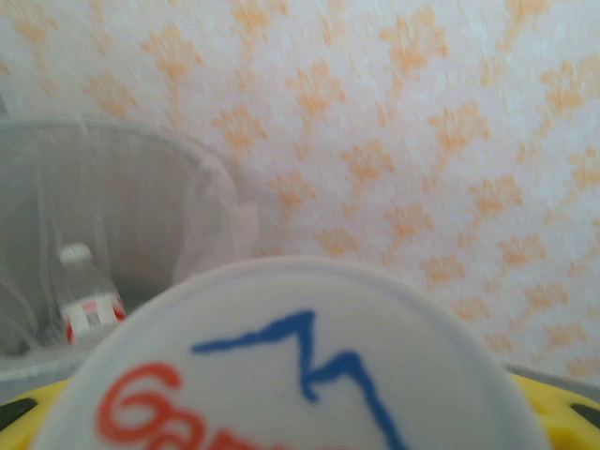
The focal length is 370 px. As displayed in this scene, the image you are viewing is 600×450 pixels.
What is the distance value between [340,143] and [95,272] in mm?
313

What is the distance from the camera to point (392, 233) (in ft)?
1.489

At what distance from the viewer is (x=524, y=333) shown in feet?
1.747

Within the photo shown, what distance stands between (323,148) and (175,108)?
0.163m

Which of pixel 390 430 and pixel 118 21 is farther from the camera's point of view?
pixel 118 21

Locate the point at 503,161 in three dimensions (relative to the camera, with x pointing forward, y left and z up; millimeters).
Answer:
(370, -211, 65)

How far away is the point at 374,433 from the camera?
6.7cm

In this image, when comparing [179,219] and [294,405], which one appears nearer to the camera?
[294,405]

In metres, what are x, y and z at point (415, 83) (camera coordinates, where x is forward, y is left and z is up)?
(0.335, -0.110, 0.130)

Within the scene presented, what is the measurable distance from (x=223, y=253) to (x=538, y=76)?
30.4cm

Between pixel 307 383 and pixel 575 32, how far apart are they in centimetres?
36.0

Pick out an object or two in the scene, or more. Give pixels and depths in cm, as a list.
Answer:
- held bottle (300, 360): 7.6 cm
- small bottle (85, 300): 40.0 cm
- bin (142, 201): 39.0 cm

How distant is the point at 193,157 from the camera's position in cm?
34.8

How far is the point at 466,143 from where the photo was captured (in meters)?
0.364

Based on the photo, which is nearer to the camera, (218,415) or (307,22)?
(218,415)

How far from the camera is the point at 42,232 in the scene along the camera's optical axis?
1.308 ft

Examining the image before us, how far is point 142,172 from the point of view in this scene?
0.372 m

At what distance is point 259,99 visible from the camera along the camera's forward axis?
1.212 ft
